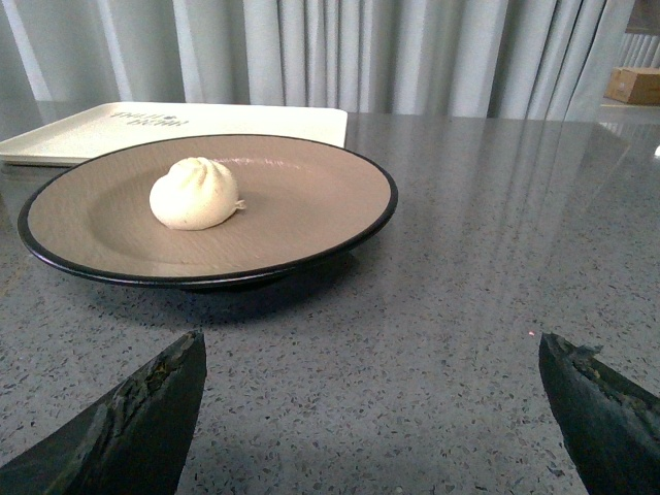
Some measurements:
What's farther from the viewpoint: the spot at pixel (101, 140) or the spot at pixel (283, 407)?
spot at pixel (101, 140)
How far off is the spot at pixel (589, 264) from whoever took this picture? (Unit: cm) Round it. Digits only.
28
Which is further off, the spot at pixel (27, 144) or the spot at pixel (305, 472)?
spot at pixel (27, 144)
Estimate the distance from the camera to the spot at pixel (389, 204). (Unit: cm) Round it. Digits only.
24
Checking: how far is the spot at pixel (101, 140) from the spot at pixel (589, 264)? (Unit: cm) Round it. Digits only.
54
